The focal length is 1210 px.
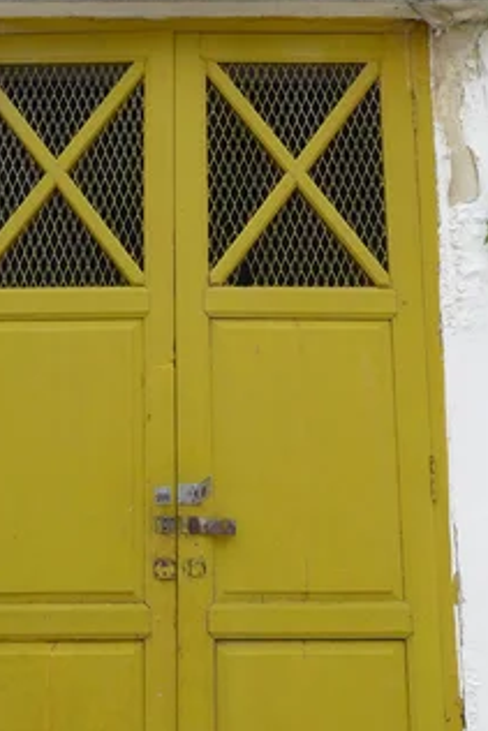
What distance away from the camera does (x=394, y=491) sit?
393cm

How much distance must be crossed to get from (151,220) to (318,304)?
62 cm

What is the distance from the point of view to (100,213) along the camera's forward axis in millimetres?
4071

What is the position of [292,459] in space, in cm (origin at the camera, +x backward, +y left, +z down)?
(-392, -16, 30)

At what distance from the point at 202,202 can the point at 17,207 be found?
2.06 feet

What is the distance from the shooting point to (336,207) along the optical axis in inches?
163

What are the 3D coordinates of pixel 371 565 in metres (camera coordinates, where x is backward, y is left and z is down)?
(-3.87, -0.40, 0.63)

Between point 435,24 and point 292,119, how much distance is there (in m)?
0.60

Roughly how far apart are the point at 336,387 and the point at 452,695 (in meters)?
1.02

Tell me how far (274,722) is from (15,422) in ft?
4.09

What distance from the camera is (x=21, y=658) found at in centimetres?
377

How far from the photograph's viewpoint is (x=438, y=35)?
426 centimetres

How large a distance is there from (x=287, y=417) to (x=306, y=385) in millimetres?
123

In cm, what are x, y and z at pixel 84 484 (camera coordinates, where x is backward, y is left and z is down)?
(-386, 51, 38)

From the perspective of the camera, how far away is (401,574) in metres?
3.87

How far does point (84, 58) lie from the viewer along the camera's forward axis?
417 centimetres

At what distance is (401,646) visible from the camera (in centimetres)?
383

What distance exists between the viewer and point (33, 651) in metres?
3.77
